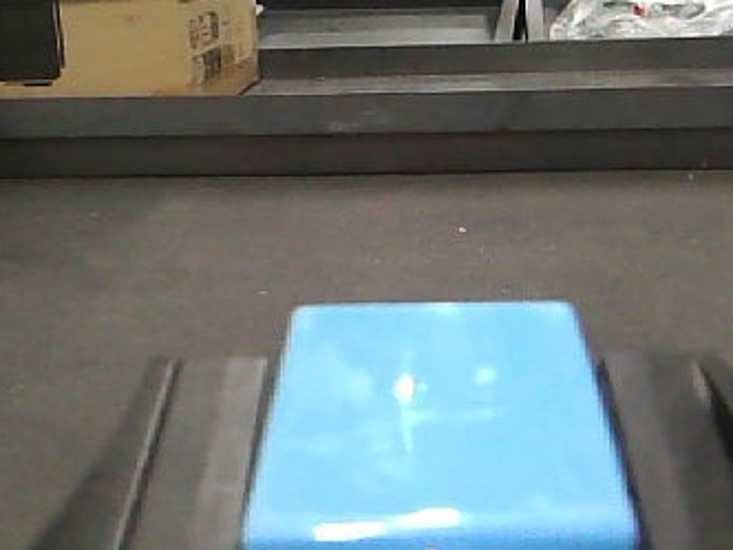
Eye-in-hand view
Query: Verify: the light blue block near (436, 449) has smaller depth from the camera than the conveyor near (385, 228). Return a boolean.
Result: true
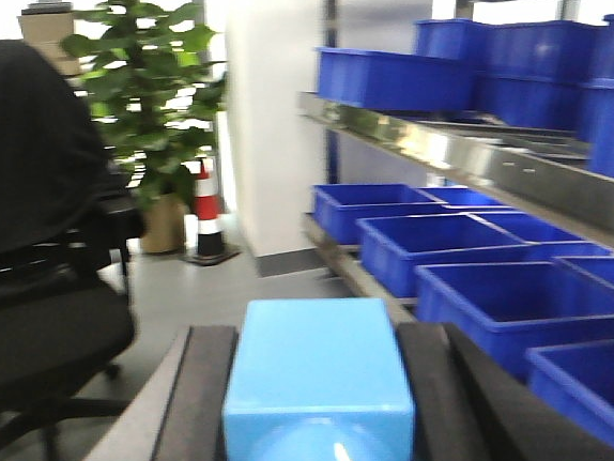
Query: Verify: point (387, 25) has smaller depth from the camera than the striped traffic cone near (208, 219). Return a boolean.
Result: true
